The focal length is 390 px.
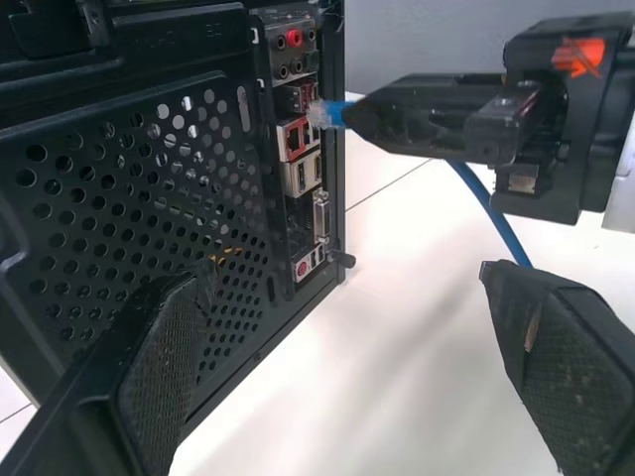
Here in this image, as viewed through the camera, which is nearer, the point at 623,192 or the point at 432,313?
the point at 623,192

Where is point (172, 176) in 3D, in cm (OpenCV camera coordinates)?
(-5.6, -2.5, 15.0)

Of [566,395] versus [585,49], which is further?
[585,49]

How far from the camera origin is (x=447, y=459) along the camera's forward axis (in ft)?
0.63

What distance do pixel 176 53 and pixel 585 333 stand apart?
0.14 metres

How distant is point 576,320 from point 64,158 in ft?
0.45

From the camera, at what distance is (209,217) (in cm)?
17.2

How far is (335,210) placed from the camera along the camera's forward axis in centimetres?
25.8

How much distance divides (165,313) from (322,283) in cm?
21.1

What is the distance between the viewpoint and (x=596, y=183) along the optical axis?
12.0cm

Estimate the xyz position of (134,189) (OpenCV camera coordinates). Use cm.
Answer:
(-6.5, -1.8, 13.9)

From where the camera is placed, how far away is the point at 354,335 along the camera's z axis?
26.0 centimetres

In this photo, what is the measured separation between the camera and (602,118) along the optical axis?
0.11 m

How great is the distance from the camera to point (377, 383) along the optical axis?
23.0cm

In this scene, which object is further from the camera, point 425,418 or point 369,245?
point 369,245

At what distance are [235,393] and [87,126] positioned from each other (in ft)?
0.55

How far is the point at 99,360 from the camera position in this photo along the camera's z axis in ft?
0.20

